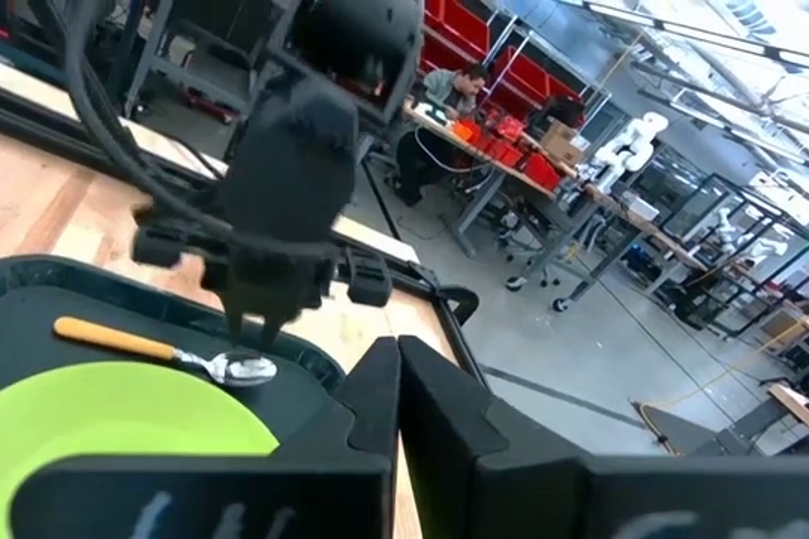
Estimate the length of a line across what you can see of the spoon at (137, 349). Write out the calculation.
Real span ≈ 18.5 cm
Endpoints: (55, 333), (274, 377)
Span in the image = √((274 - 55)² + (377 - 333)²) = 223 px
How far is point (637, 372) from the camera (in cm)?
361.1
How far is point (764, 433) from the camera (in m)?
2.369
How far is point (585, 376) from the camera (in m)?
3.025
